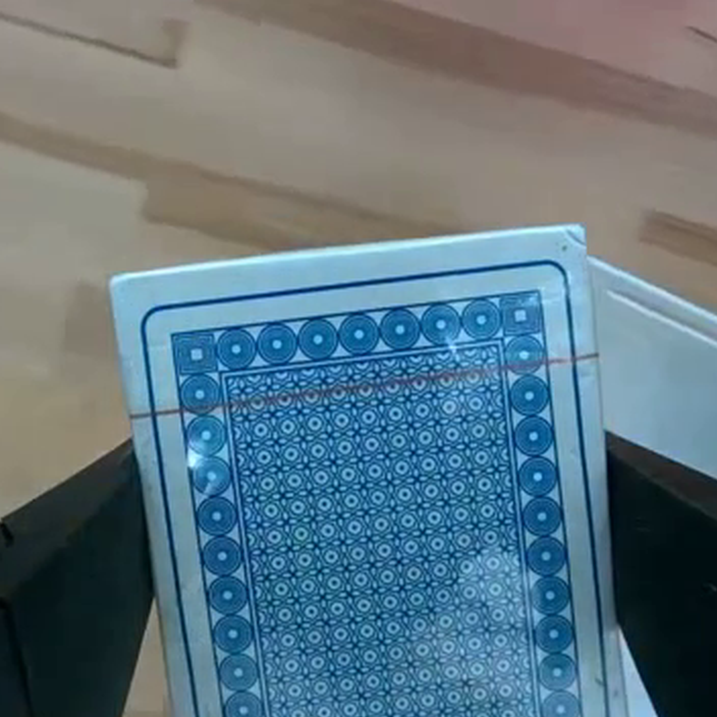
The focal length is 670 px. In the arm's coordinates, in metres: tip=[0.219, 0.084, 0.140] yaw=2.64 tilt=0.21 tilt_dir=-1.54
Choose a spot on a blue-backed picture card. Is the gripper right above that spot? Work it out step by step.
Blue-backed picture card: at (359, 381)
Where the gripper would land: (386, 468)
Offset right in the image ≈ -0.003 m
Offset up in the image ≈ 0.019 m
Image right, in the arm's axes = (cos(yaw), sin(yaw)) = (cos(2.64), sin(2.64)) = (-0.877, 0.481)
Image up, in the arm's axes = (-sin(yaw), cos(yaw)) = (-0.481, -0.877)
Move = offset right × image right + offset up × image up = -0.003 × (-0.877, 0.481) + 0.019 × (-0.481, -0.877) = (-0.007, -0.018) m
New position = tip + move = (0.219, 0.084) + (-0.007, -0.018) = (0.212, 0.066) m
Length of the move = √((-0.007)² + (-0.018)²) = 0.019 m
Lined up (within 0.02 m)? 0.019 < 0.02, so yes
